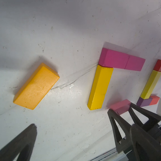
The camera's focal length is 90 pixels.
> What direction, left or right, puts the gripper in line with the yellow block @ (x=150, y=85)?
right
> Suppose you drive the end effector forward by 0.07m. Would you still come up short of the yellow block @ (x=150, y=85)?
yes
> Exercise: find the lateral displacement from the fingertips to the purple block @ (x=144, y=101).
191mm to the right
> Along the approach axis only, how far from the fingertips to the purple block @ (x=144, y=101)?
171mm
